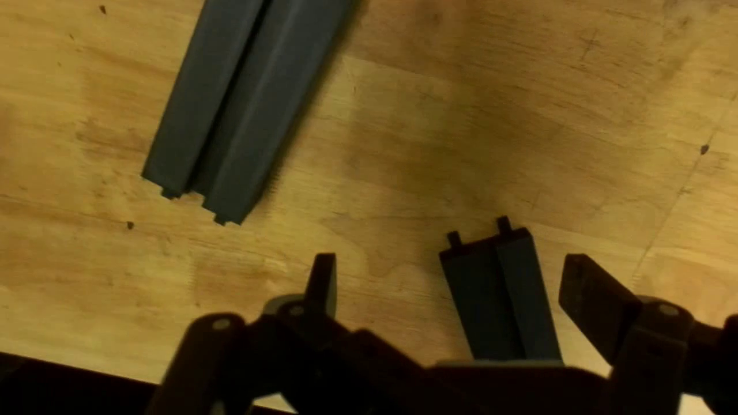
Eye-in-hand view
Query: Distance of the spot at pixel (22, 325) from the lens? Answer in cm.
Result: 34.5
Query: Under 10 cm from the camera, the larger black block at (248, 109)?
Result: No
Query: How far away does the spot at pixel (130, 102) sit from the point where this was shot? Answer in cm.
Result: 27.3
Query: How far back from the lens is the spot at pixel (594, 304)? Answer in cm.
Result: 13.8
